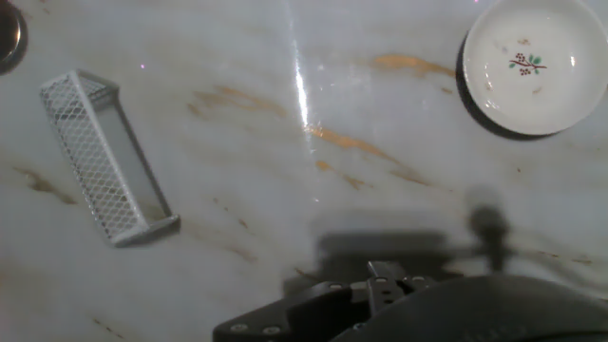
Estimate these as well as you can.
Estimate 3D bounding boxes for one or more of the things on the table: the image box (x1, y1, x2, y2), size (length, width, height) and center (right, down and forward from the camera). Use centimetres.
1. white metal mesh rack: [41, 70, 179, 246], [11.2, 5.1, 6.4], [-14.0, -0.4, 30.1] cm

